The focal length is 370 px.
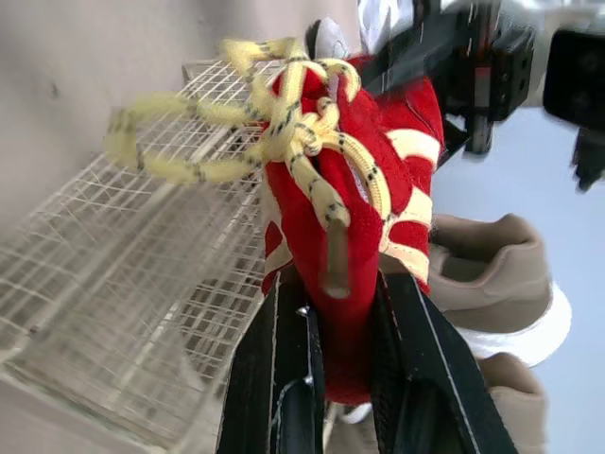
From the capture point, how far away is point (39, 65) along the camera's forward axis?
21.2 cm

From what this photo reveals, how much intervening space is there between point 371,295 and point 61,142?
0.240 meters

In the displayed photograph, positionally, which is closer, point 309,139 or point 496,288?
point 309,139

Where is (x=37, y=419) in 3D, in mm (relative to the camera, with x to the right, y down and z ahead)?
(-151, 108, 210)

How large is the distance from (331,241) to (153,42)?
0.287 m

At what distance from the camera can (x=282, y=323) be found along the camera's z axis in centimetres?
6.1

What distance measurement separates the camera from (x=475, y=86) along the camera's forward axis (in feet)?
0.550

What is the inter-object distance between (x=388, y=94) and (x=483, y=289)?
173 mm

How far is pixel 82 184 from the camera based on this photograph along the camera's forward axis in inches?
9.53

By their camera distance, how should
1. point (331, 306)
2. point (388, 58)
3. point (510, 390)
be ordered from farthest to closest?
1. point (510, 390)
2. point (388, 58)
3. point (331, 306)

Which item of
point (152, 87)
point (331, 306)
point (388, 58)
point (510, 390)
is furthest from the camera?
point (152, 87)

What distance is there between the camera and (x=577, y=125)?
168 millimetres

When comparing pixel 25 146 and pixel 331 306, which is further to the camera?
pixel 25 146

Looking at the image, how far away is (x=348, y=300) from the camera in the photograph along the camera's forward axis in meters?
0.064

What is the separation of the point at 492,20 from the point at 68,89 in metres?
0.238

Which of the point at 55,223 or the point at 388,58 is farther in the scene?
the point at 55,223

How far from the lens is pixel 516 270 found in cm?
24.2

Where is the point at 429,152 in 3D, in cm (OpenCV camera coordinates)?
(4.5, -2.7, 12.8)

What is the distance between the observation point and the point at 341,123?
8.3 centimetres

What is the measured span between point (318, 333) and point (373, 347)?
12mm

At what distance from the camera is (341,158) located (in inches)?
2.89

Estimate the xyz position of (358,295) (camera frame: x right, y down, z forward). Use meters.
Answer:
(0.010, 0.011, 0.064)

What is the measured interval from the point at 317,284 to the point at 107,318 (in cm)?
24.5
